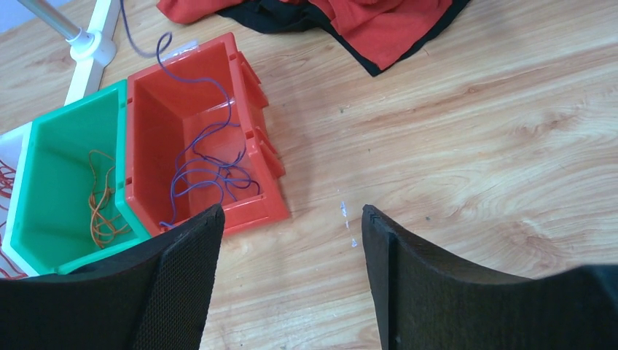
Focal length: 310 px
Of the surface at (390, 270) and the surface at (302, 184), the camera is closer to the surface at (390, 270).
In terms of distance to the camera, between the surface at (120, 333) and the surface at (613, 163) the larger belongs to the surface at (613, 163).
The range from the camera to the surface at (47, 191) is 31.4 cm.
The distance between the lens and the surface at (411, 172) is 28.0 cm.
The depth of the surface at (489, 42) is 30.5 cm.
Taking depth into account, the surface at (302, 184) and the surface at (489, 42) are 23.0 cm apart.
